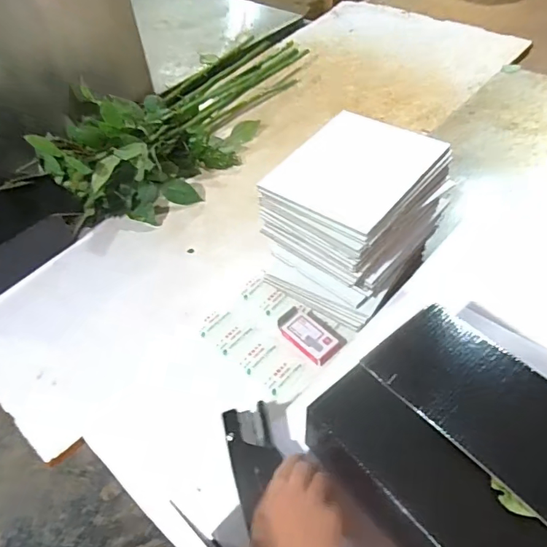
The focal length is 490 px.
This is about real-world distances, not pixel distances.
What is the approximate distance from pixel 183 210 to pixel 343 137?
1.161 ft

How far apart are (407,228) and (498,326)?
0.519 ft

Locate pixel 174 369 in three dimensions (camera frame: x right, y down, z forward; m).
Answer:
(-0.126, 0.123, 0.631)

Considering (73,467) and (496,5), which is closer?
(496,5)

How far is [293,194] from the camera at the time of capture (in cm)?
59.0

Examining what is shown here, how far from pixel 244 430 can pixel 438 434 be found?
196 mm

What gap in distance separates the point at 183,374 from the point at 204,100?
61.7 centimetres

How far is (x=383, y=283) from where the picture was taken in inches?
24.39

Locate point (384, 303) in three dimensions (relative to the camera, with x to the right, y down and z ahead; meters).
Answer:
(0.140, 0.038, 0.612)

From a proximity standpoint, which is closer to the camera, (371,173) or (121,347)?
(371,173)

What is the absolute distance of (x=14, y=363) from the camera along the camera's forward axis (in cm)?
69.0

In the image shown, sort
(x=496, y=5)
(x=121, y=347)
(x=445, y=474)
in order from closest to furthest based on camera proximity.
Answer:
(x=445, y=474) → (x=121, y=347) → (x=496, y=5)

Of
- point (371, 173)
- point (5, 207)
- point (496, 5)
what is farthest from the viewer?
point (496, 5)

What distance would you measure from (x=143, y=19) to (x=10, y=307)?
0.87m

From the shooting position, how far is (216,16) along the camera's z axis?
1.40 meters

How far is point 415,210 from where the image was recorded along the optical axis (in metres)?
0.59

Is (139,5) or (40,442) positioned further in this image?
(139,5)

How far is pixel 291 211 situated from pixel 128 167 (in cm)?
39.1

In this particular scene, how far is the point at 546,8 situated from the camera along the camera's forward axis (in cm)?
119.3

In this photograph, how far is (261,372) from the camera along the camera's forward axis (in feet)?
1.99

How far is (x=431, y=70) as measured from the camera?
3.391ft

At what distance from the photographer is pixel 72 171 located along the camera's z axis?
0.82 m

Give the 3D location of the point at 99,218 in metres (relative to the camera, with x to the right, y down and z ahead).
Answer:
(-0.302, -0.095, 0.861)
